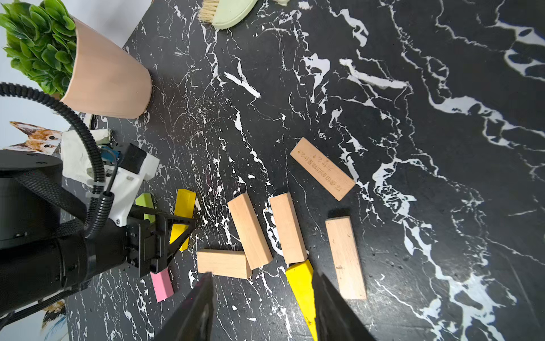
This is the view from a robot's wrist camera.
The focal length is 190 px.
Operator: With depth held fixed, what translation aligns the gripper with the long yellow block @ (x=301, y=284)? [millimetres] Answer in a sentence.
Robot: Aligning the claw with the long yellow block @ (x=301, y=284) in the end effector's frame takes 41 millimetres to the right and 114 millimetres down.
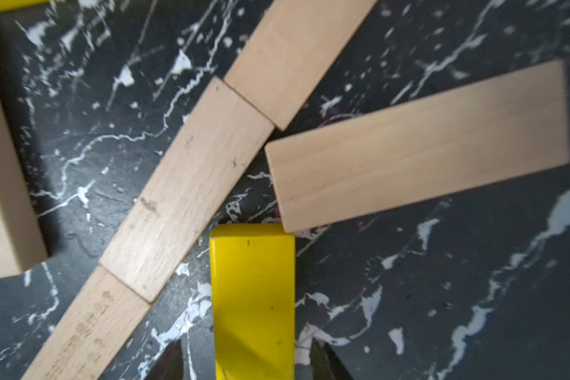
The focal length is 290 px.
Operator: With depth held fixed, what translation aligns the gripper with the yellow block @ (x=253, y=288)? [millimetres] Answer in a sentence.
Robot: Aligning the claw with the yellow block @ (x=253, y=288) in the end effector's frame takes 1 millimetre to the right and 20 millimetres up.
